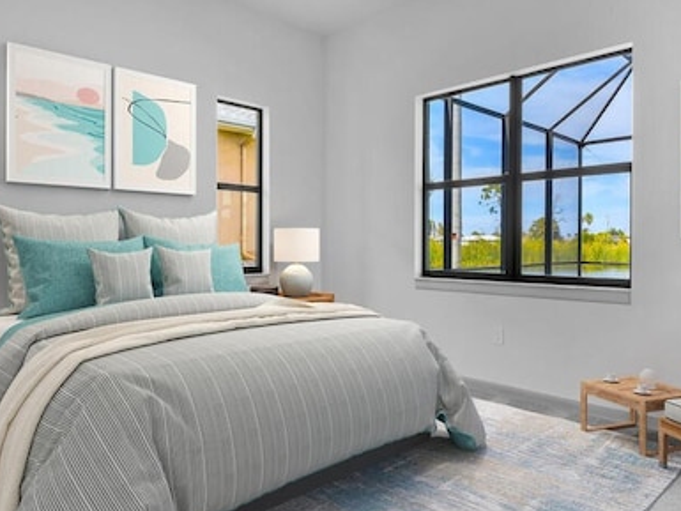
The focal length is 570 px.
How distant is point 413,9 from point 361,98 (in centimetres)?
86

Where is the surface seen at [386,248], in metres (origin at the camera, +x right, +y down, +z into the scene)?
(0.39, -0.06, 5.01)

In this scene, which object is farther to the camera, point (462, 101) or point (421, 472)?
point (462, 101)

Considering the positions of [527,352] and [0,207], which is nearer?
[0,207]

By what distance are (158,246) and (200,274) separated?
32 cm

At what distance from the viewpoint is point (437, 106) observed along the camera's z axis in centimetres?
481

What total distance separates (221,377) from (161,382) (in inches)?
9.0

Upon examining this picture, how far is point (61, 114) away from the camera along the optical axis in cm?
365

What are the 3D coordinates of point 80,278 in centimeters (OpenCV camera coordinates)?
(-143, 12, 306)

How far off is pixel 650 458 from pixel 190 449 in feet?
7.60

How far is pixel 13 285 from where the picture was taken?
3.20m

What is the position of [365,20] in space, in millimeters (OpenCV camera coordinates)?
(212, -2113, 5126)

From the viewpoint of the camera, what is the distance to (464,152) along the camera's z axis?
470 cm

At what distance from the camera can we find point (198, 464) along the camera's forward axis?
1855 millimetres

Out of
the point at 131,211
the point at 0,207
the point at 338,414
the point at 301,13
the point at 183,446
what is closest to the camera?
the point at 183,446

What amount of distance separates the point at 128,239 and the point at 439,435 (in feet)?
7.44

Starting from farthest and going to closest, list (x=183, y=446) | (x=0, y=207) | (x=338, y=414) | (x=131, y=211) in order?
1. (x=131, y=211)
2. (x=0, y=207)
3. (x=338, y=414)
4. (x=183, y=446)

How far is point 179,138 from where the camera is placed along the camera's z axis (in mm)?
4313

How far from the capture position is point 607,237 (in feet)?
12.8

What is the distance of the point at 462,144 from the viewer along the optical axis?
4710mm

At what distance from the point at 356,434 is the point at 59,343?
1246 mm

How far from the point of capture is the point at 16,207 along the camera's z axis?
137 inches

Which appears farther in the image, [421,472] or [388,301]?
[388,301]
